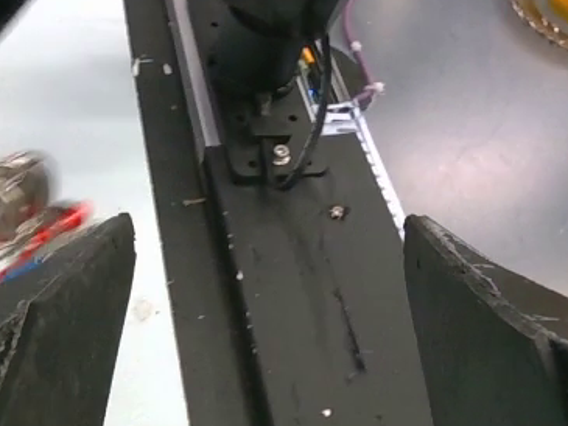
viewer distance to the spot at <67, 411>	10.7 cm
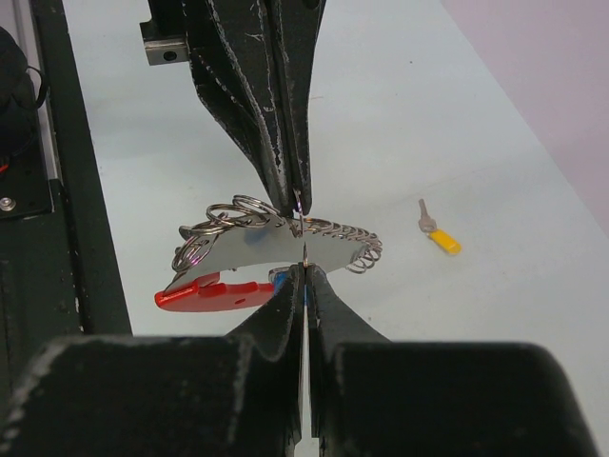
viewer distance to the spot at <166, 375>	3.2 cm
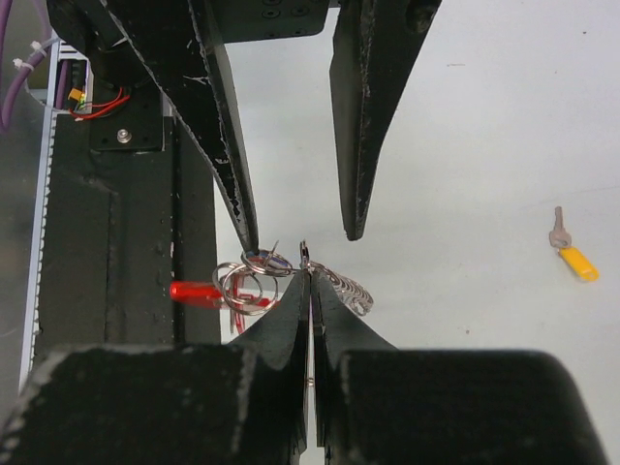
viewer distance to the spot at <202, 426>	3.0 cm
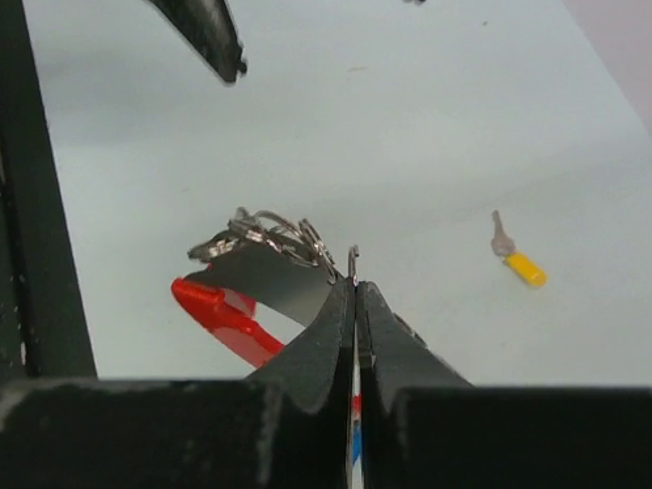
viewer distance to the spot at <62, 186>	43.5 cm
